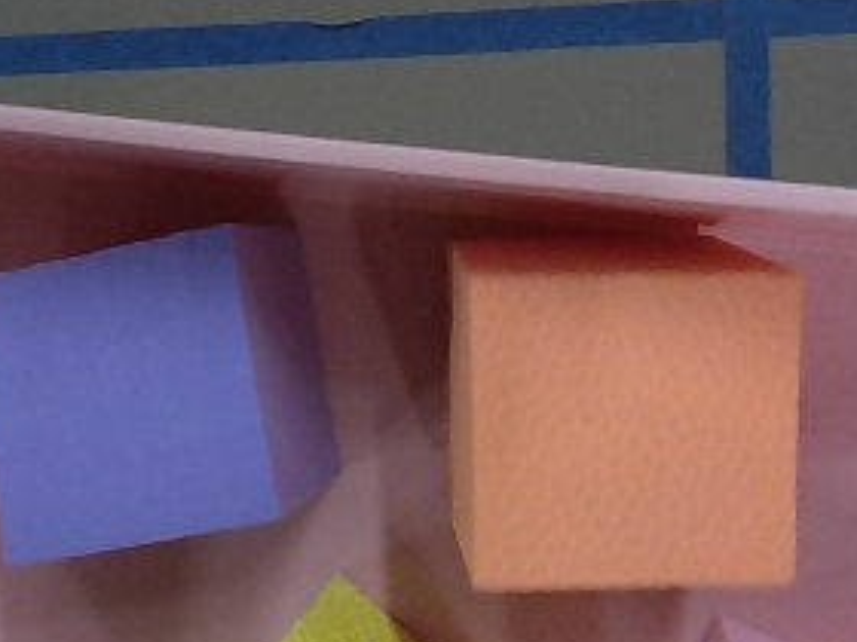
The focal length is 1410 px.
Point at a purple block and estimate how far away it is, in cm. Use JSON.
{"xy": [148, 371], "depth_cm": 29.2}
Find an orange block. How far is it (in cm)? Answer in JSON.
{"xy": [622, 371], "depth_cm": 25.4}
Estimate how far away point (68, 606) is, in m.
0.359
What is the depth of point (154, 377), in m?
0.292
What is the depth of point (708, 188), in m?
0.233
